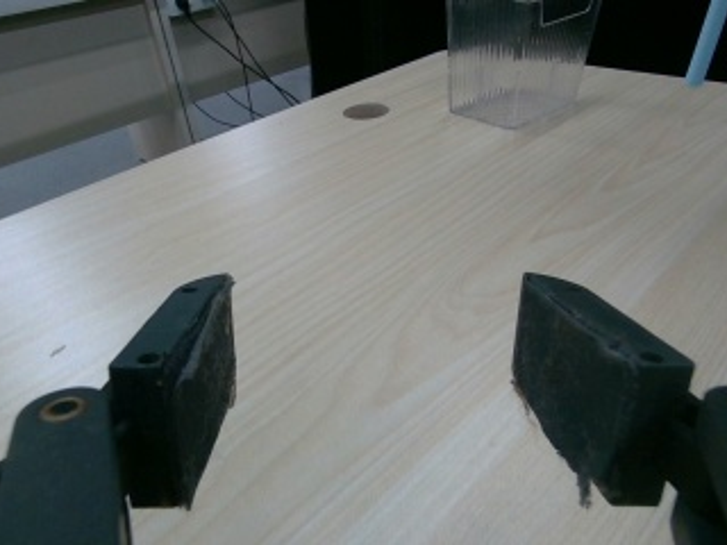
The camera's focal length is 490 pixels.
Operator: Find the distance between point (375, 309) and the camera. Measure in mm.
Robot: 270 millimetres
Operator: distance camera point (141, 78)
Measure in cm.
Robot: 131.6 centimetres
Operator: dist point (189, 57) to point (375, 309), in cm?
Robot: 146.9 centimetres
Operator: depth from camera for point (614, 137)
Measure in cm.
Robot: 42.8 centimetres
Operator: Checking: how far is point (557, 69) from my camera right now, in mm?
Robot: 443 millimetres
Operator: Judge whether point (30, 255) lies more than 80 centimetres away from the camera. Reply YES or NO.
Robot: NO
